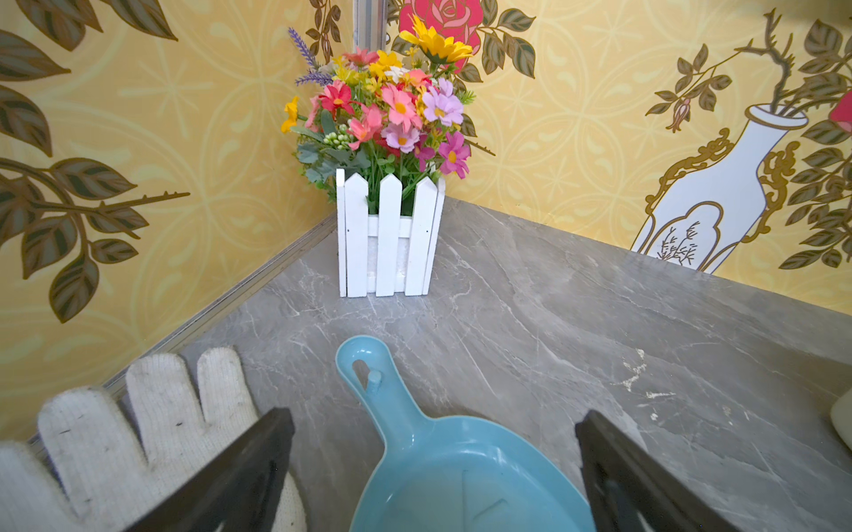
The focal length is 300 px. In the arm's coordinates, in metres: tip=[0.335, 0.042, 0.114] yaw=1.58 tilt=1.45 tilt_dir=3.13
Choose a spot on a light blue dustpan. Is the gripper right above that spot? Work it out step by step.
Light blue dustpan: at (460, 471)
Where the gripper would land: below the image
Gap right in the image ≈ 0.035 m
Gap up in the image ≈ 0.034 m
Image right, in the arm's axes = (cos(yaw), sin(yaw)) = (cos(1.58), sin(1.58)) = (-0.009, 1.000)
Image up, in the arm's axes = (-sin(yaw), cos(yaw)) = (-1.000, -0.009)
Move = gap right × image right + gap up × image up = 0.035 × (-0.009, 1.000) + 0.034 × (-1.000, -0.009) = (-0.034, 0.035) m
Goal = tip + move = (0.335, 0.042) + (-0.034, 0.035) = (0.301, 0.077) m
Length of the move = √((-0.034)² + 0.035²) = 0.049 m
Lined up (within 0.02 m)? 0.049 ≥ 0.02, so no
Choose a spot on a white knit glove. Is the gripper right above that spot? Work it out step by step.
White knit glove: at (175, 435)
Where the gripper would land: below the image
Gap right in the image ≈ -0.139 m
Gap up in the image ≈ 0.043 m
Image right, in the arm's axes = (cos(yaw), sin(yaw)) = (cos(1.58), sin(1.58)) = (-0.009, 1.000)
Image up, in the arm's axes = (-sin(yaw), cos(yaw)) = (-1.000, -0.009)
Move = gap right × image right + gap up × image up = -0.139 × (-0.009, 1.000) + 0.043 × (-1.000, -0.009) = (-0.042, -0.139) m
Goal = tip + move = (0.335, 0.042) + (-0.042, -0.139) = (0.293, -0.097) m
Length of the move = √((-0.042)² + (-0.139)²) = 0.145 m
Lined up (within 0.02 m)? 0.145 ≥ 0.02, so no
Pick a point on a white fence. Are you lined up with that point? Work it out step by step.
White fence: at (387, 231)
Where the gripper would land: below the image
Gap right in the image ≈ -0.029 m
Gap up in the image ≈ 0.180 m
Image right, in the arm's axes = (cos(yaw), sin(yaw)) = (cos(1.58), sin(1.58)) = (-0.009, 1.000)
Image up, in the arm's axes = (-sin(yaw), cos(yaw)) = (-1.000, -0.009)
Move = gap right × image right + gap up × image up = -0.029 × (-0.009, 1.000) + 0.180 × (-1.000, -0.009) = (-0.180, -0.031) m
Goal = tip + move = (0.335, 0.042) + (-0.180, -0.031) = (0.155, 0.011) m
Length of the move = √((-0.180)² + (-0.031)²) = 0.183 m
Lined up (within 0.02 m)? 0.183 ≥ 0.02, so no
